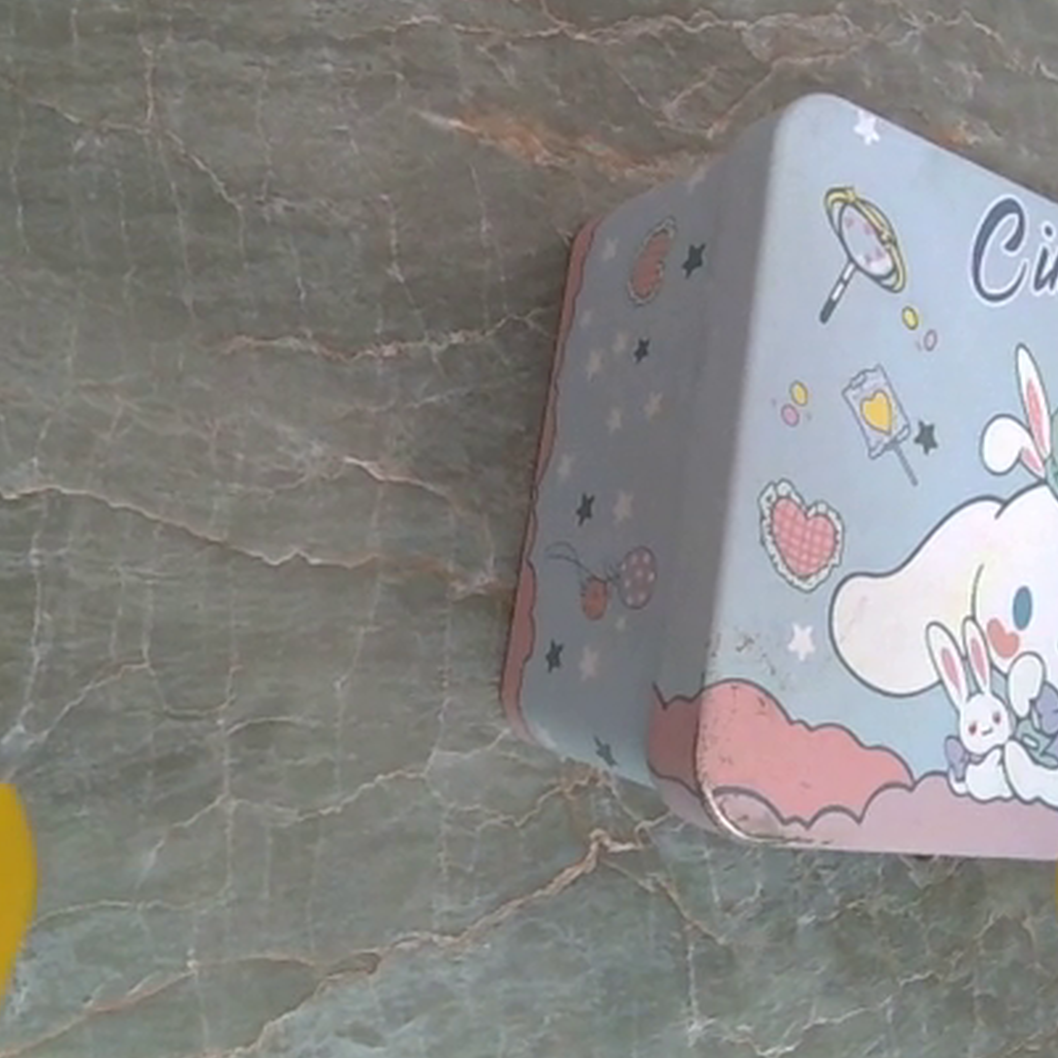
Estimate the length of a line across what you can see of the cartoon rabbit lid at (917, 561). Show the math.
Physical span ≈ 12.6 cm
Edge pixels: (904, 851), (936, 150)
Span in the image = √((936 - 904)² + (851 - 150)²) = 702 px
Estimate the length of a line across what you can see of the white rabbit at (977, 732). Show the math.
Physical span ≈ 3.0 cm
Edge pixels: (962, 632), (988, 796)
Span in the image = √((988 - 962)² + (796 - 632)²) = 166 px
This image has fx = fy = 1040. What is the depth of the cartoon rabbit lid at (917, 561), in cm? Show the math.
Distance = focal length · physical span / span in the image = 1040 · 12.6 / 702 = 18.7 cm
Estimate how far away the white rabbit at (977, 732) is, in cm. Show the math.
Distance = focal length · physical span / span in the image = 1040 · 3.0 / 166 = 18.8 cm
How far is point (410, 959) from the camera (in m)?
0.21
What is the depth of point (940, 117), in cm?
30.7
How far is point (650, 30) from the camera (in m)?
0.26
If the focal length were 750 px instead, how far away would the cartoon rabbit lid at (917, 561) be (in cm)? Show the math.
Distance = focal length · physical span / span in the image = 750 · 12.6 / 702 = 13.5 cm
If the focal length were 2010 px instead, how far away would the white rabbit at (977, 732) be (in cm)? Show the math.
Distance = focal length · physical span / span in the image = 2010 · 3.0 / 166 = 36.3 cm
